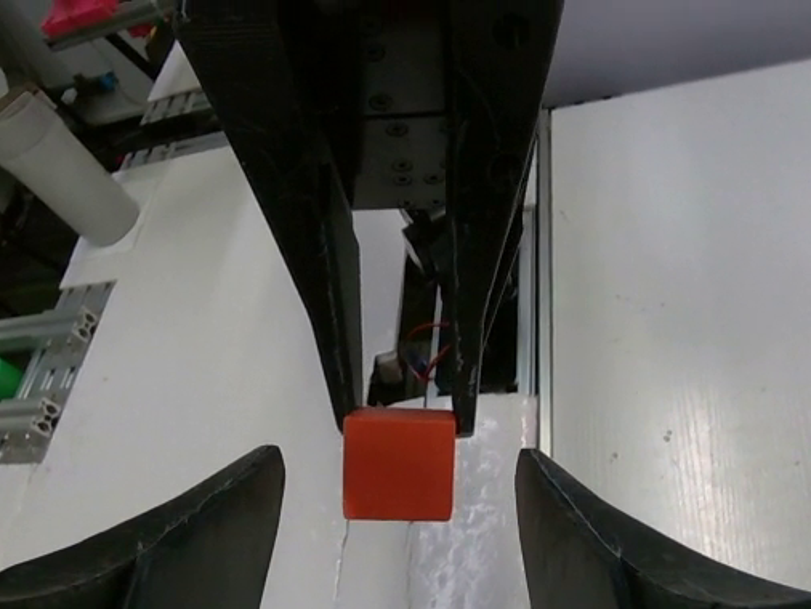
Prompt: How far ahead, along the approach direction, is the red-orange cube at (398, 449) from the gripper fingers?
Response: 0.014 m

